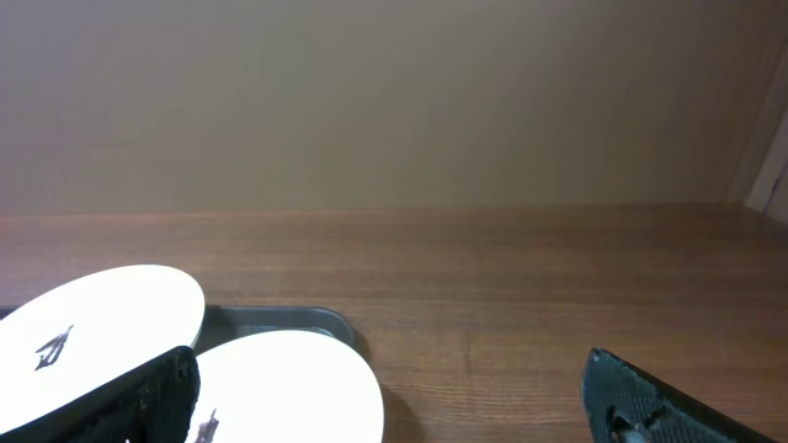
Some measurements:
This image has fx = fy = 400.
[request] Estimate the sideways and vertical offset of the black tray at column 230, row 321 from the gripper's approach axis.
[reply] To line the gripper up with the black tray at column 230, row 321 in its own frame, it should move 0.156 meters left and 0.179 meters down.
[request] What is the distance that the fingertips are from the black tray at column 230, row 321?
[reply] The gap between the jaw tips and the black tray at column 230, row 321 is about 0.335 meters.
